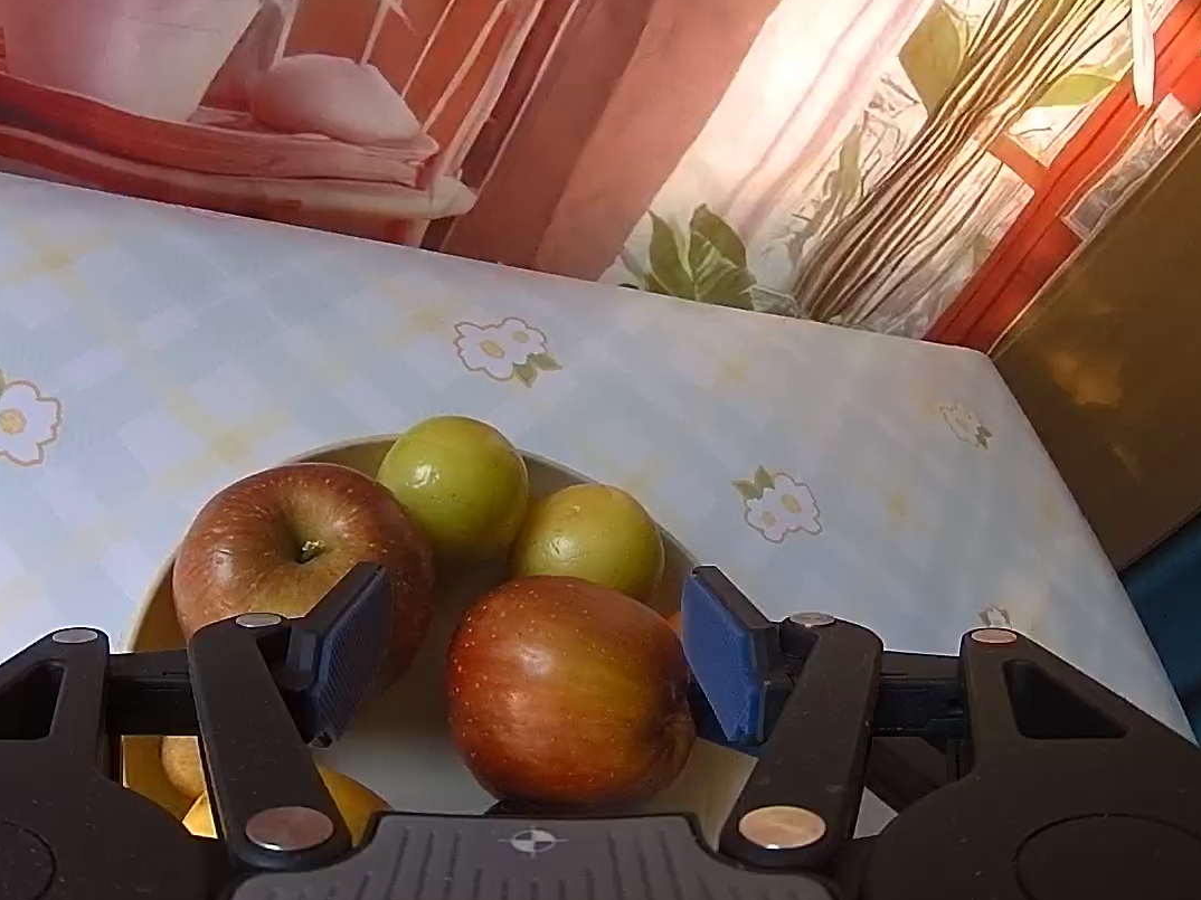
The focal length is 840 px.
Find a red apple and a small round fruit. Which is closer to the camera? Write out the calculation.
Red apple: pixel (274, 538), depth: about 18.2 cm
Small round fruit: pixel (454, 473), depth: about 22.7 cm
Depths: 18.2 < 22.7
Closer: red apple
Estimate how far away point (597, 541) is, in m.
0.237
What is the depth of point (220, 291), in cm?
30.4
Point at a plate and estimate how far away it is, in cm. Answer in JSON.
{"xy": [398, 750], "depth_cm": 21.3}
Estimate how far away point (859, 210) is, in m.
0.535
